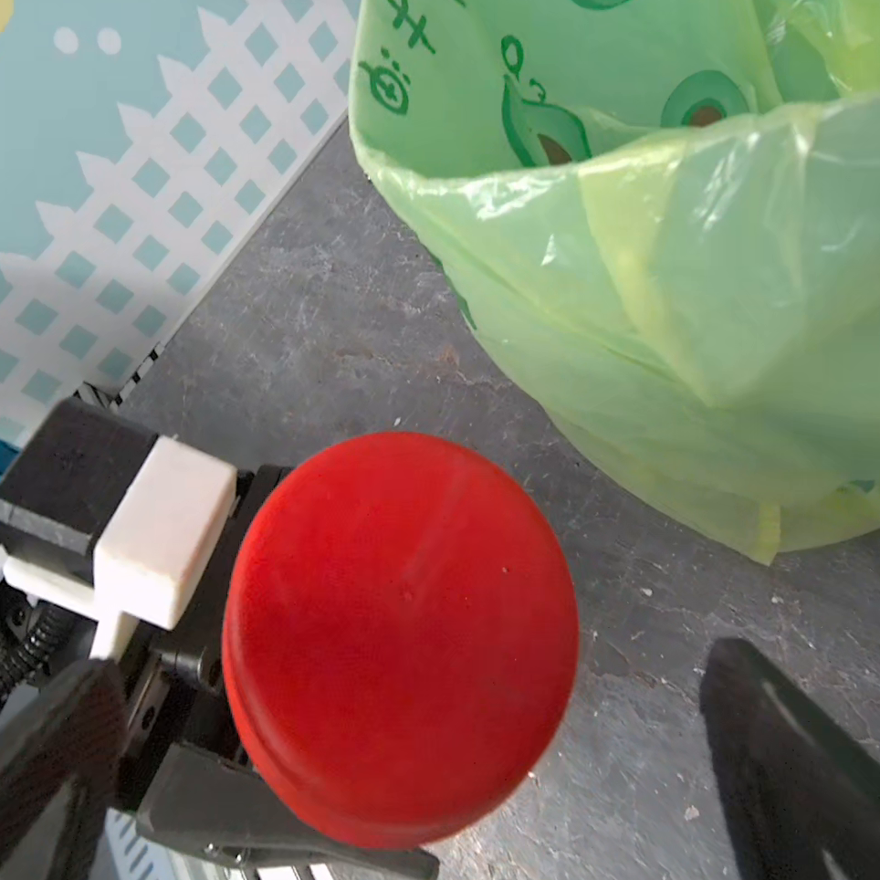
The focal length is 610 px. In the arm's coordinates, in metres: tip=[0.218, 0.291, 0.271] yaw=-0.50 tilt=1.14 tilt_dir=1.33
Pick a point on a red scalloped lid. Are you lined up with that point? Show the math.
Red scalloped lid: at (400, 633)
Going straight down, the gripper lands at: (676, 782)
Offset right in the image ≈ -0.003 m
Offset up in the image ≈ 0.011 m
Image right, in the arm's axes = (cos(yaw), sin(yaw)) = (cos(-0.50), sin(-0.50)) = (0.878, -0.479)
Image up, in the arm's axes = (-sin(yaw), cos(yaw)) = (0.479, 0.878)
Move = offset right × image right + offset up × image up = -0.003 × (0.878, -0.479) + 0.011 × (0.479, 0.878) = (0.003, 0.011) m
Target = tip + move = (0.218, 0.291) + (0.003, 0.011) = (0.221, 0.302) m
Length of the move = √(0.003² + 0.011²) = 0.011 m
Lined up (within 0.02 m)? 0.011 < 0.02, so yes
